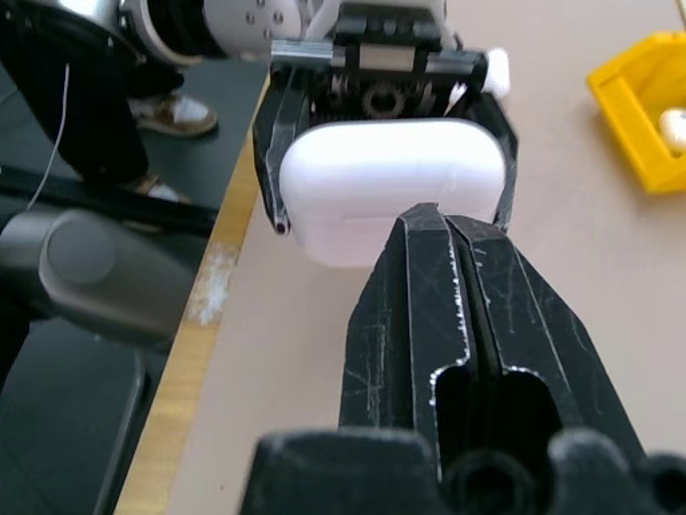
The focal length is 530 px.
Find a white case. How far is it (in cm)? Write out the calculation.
Location: (349, 175)
Opposite edges: (282, 197), (502, 189)
Apparent span = sqrt((502 - 282)^2 + (197 - 189)^2) = 220 px
Real span: about 5.6 cm
Distance from the camera = focal length * real span / apparent span = 530 * 5.6 / 220 = 13.5 cm
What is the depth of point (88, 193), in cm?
103.6
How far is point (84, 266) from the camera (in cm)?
42.1
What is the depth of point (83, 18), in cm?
30.2
